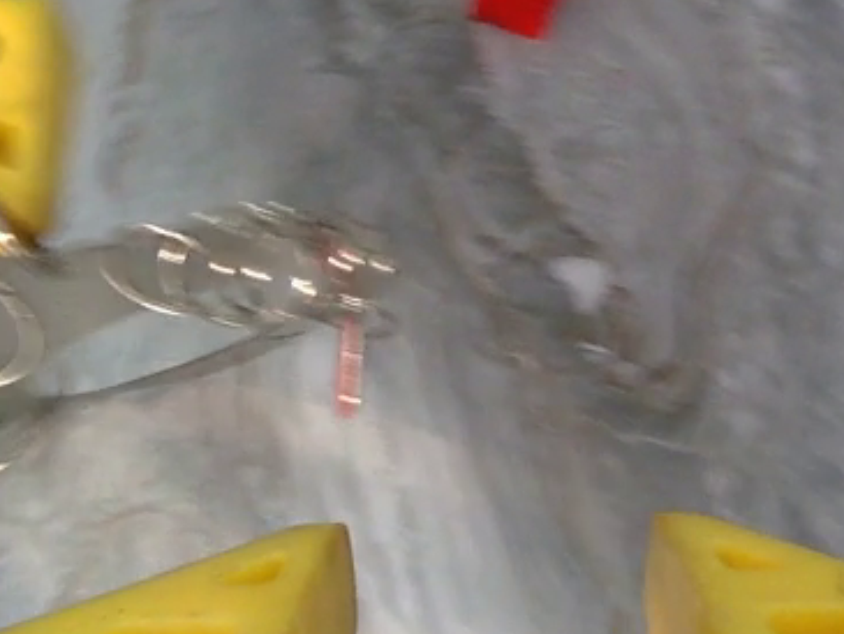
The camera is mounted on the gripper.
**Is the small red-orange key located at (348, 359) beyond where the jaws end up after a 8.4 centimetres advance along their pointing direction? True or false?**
true

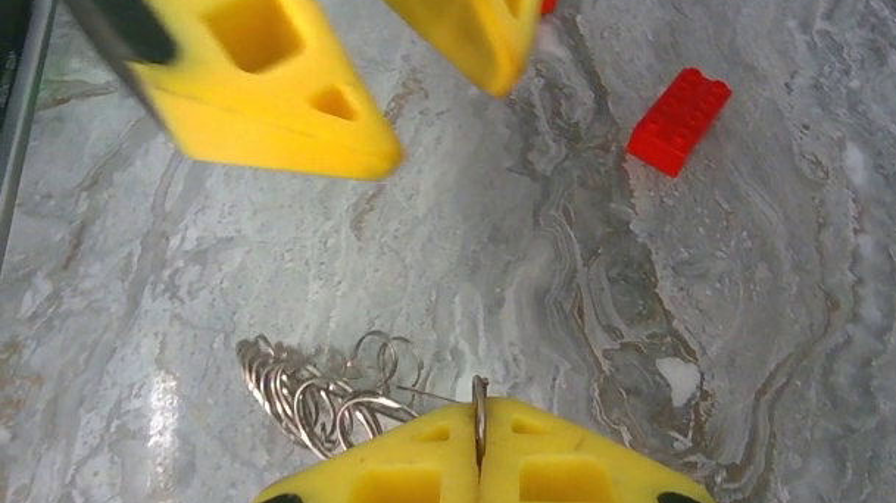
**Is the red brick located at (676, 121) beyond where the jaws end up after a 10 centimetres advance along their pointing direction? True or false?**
true

